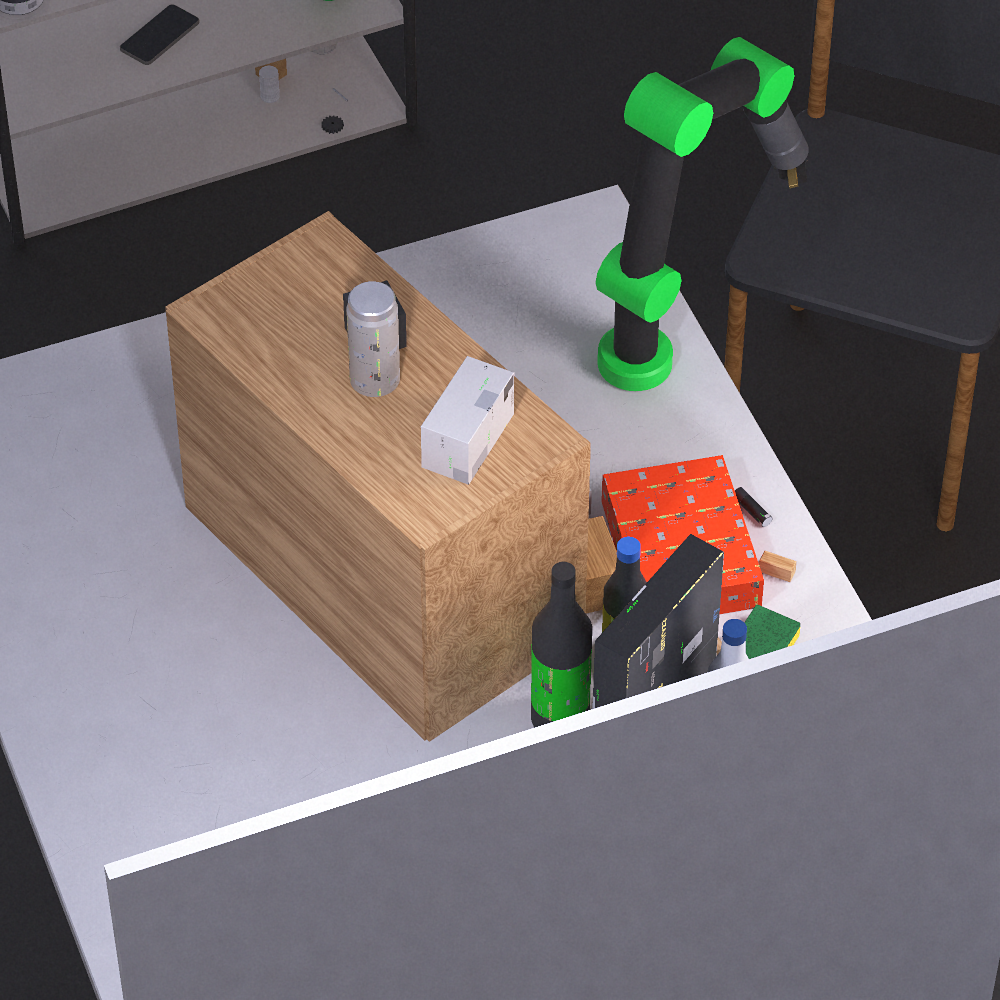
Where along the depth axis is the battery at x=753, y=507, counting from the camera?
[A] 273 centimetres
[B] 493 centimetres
[B]
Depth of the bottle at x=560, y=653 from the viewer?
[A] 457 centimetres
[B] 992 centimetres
[A]
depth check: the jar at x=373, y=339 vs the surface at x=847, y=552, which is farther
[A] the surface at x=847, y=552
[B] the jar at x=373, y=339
[A]
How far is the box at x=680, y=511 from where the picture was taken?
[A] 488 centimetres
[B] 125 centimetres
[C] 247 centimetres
[A]
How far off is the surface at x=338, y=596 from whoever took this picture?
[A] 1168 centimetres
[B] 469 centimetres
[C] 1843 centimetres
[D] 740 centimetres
[B]
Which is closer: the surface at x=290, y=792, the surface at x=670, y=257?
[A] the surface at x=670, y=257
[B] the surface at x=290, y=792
[B]
